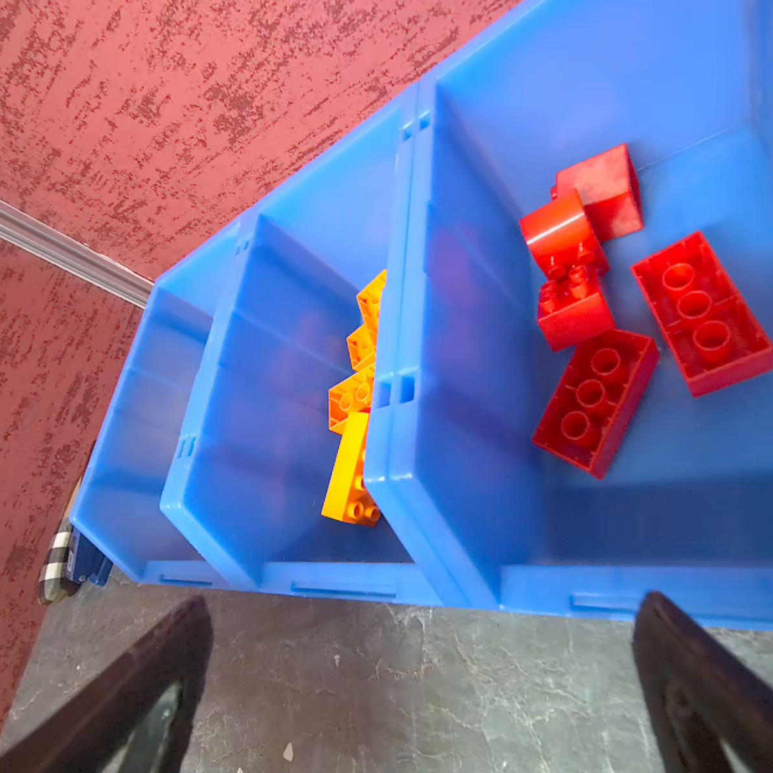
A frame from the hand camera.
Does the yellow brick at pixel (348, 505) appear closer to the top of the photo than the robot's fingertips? Yes.
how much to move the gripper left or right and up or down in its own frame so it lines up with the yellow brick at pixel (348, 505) Left 39 millimetres and down 98 millimetres.
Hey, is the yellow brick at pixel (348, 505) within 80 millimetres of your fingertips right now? No.
